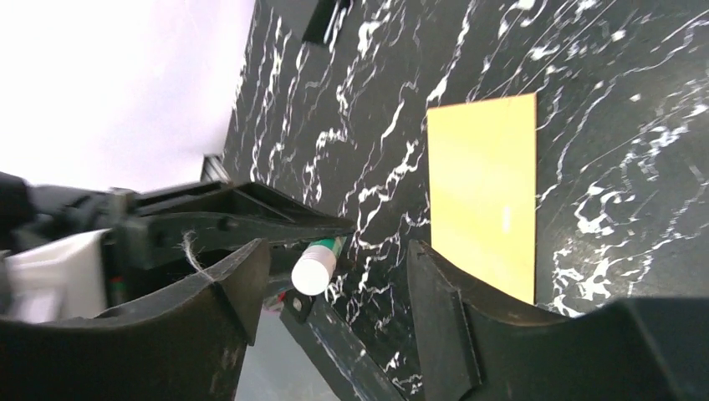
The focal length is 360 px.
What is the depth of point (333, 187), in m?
0.513
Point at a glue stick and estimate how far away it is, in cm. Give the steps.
Location: (311, 276)
Opposite edges: (301, 257), (334, 270)
Size in pixels = √((334 − 301)² + (270 − 257)²) = 35 px
Real size ≈ 1.9 cm
Depth = focal length × real size / size in pixels = 360 × 1.9 / 35 = 19.5 cm
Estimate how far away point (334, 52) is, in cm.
47.6
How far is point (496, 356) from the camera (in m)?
0.061
